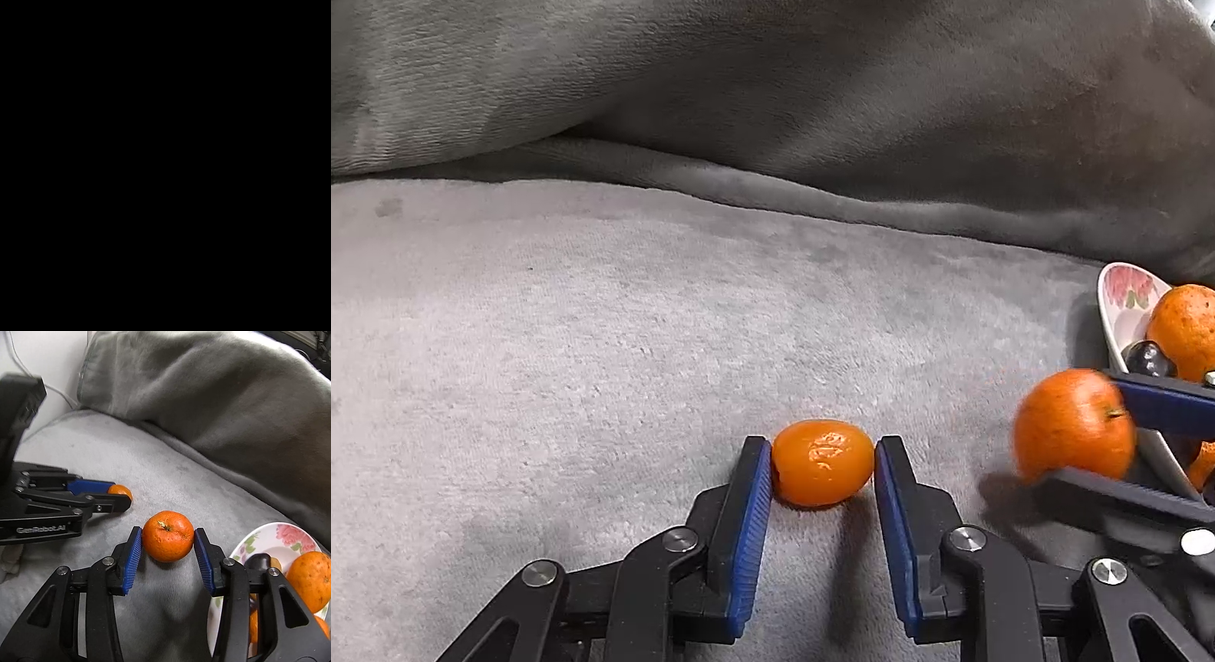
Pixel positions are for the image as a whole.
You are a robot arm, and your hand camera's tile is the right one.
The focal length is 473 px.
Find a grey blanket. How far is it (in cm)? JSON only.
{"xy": [603, 318], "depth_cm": 13.6}
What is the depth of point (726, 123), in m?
0.19
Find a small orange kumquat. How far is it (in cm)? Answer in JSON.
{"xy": [819, 461], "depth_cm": 11.5}
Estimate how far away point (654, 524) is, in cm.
10.5
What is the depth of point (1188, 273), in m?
0.35
